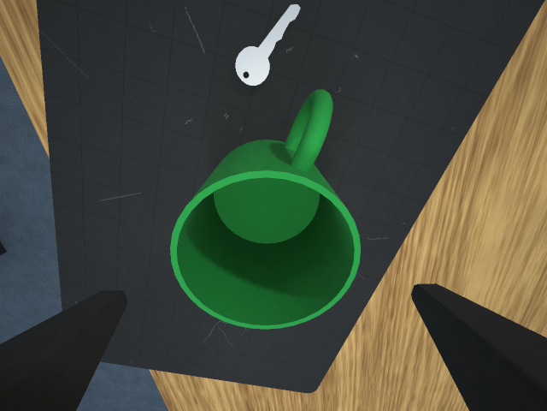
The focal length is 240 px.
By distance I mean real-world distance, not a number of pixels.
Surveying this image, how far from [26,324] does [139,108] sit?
5.701 feet

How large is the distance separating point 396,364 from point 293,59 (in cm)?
34.2

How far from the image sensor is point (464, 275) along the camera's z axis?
0.233 metres

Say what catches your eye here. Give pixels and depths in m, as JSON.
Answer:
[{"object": "key", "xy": [261, 55], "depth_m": 0.152}, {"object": "mug", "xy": [268, 231], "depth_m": 0.203}]

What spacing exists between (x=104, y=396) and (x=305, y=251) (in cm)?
206.1

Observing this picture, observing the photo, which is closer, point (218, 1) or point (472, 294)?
point (218, 1)

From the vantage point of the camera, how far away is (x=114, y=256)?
0.215 m

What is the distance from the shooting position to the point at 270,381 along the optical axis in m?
0.292

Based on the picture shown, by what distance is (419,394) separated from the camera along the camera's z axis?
0.311 m

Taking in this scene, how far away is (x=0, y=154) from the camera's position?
2.904 feet

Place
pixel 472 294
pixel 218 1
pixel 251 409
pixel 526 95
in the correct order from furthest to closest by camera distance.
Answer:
pixel 251 409 > pixel 472 294 > pixel 526 95 > pixel 218 1

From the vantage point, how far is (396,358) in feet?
0.922

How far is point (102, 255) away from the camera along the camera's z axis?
0.214 metres

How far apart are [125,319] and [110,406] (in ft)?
6.419

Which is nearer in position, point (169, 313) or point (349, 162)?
point (349, 162)

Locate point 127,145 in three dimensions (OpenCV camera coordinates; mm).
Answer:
(-108, -44, 176)

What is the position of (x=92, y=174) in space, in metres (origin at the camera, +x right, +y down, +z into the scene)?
(-0.140, -0.024, 0.184)

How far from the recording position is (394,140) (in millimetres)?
179
